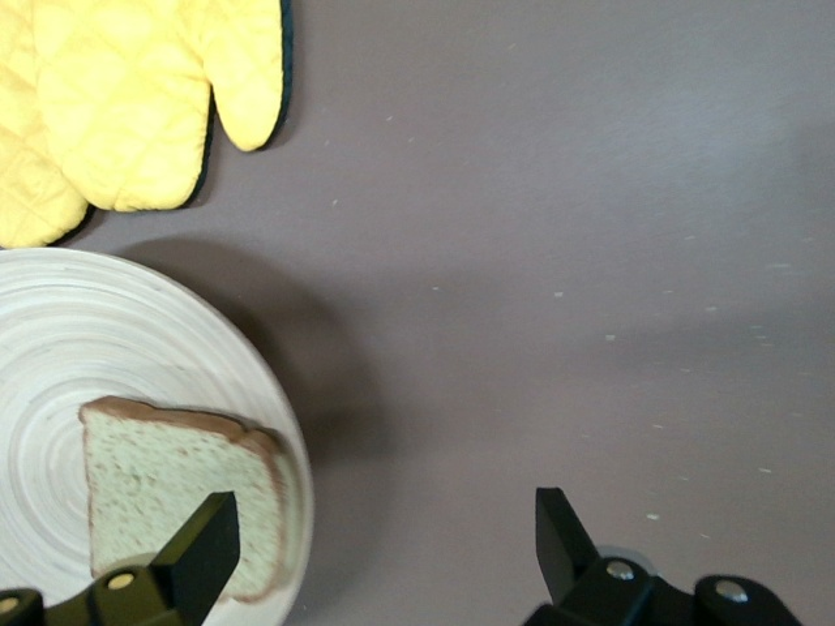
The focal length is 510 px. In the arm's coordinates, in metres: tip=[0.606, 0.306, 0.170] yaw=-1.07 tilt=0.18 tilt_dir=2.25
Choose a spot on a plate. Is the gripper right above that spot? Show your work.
Plate: at (94, 325)
Spot straight below the gripper: (446, 368)
Error right in the image ≈ -0.208 m
Error up in the image ≈ 0.034 m
Image right, in the arm's axes = (cos(yaw), sin(yaw)) = (cos(-1.07), sin(-1.07)) = (0.480, -0.877)
Image up, in the arm's axes = (-sin(yaw), cos(yaw)) = (0.877, 0.480)
Move = error right * image right + error up * image up = -0.208 * (0.480, -0.877) + 0.034 * (0.877, 0.480) = (-0.070, 0.199) m
Target = tip + move = (0.606, 0.306) + (-0.070, 0.199) = (0.536, 0.505) m
Distance to move = sqrt((-0.070)^2 + 0.199^2) = 0.211 m
Lined up (within 0.02 m)? 0.211 >= 0.02, so no
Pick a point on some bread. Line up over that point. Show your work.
Bread: at (154, 462)
Spot straight below the gripper: (446, 368)
Error right in the image ≈ -0.154 m
Error up in the image ≈ -0.037 m
Image right, in the arm's axes = (cos(yaw), sin(yaw)) = (cos(-1.07), sin(-1.07)) = (0.480, -0.877)
Image up, in the arm's axes = (-sin(yaw), cos(yaw)) = (0.877, 0.480)
Move = error right * image right + error up * image up = -0.154 * (0.480, -0.877) + (-0.037) * (0.877, 0.480) = (-0.106, 0.117) m
Target = tip + move = (0.606, 0.306) + (-0.106, 0.117) = (0.500, 0.423) m
Distance to move = sqrt((-0.106)^2 + 0.117^2) = 0.158 m
Lined up before the move (within 0.02 m)? 0.158 >= 0.02, so no
